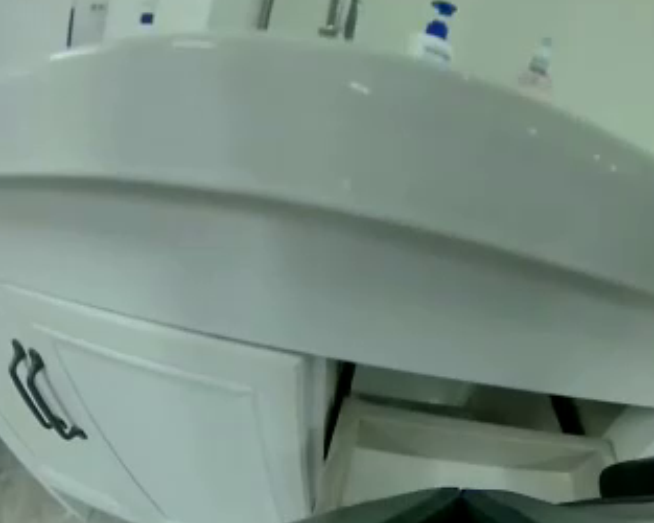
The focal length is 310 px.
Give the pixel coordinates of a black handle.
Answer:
(40, 390)

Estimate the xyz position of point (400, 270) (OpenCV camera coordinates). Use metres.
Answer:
(0.032, 0.004, 0.143)

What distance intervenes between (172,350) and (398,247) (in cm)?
16.2

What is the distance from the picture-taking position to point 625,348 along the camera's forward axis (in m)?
0.121

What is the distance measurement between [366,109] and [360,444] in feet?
0.854

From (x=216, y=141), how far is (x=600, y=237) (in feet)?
0.422

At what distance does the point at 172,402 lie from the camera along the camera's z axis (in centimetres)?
23.8

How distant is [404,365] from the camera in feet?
0.553

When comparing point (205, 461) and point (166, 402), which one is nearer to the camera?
point (166, 402)

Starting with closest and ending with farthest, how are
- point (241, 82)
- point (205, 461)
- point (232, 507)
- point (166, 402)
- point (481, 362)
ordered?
1. point (241, 82)
2. point (481, 362)
3. point (166, 402)
4. point (205, 461)
5. point (232, 507)

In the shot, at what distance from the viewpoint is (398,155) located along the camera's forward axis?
92 millimetres

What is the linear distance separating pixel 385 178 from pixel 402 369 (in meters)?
0.116

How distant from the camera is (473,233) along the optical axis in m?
0.093

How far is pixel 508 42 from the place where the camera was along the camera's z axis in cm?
40.1

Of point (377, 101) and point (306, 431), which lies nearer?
point (377, 101)

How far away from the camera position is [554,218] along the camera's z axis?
83 millimetres

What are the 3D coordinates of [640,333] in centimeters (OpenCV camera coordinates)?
(17.1, 3.3, 11.5)

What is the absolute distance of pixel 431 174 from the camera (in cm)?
9.1
